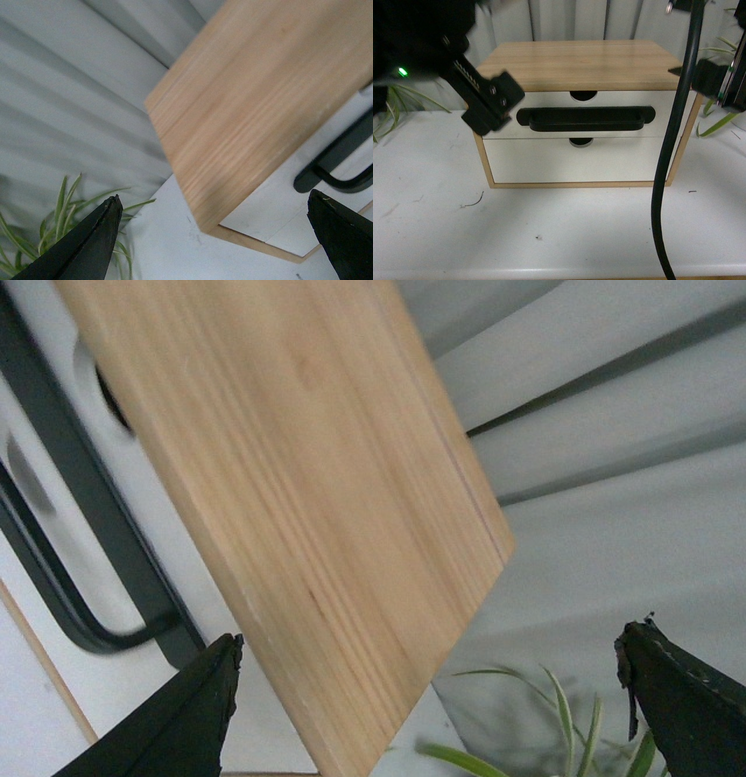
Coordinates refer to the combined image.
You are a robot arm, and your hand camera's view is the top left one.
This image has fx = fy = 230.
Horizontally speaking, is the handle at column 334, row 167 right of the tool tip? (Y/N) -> Y
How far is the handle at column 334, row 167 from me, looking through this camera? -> 18.0 centimetres
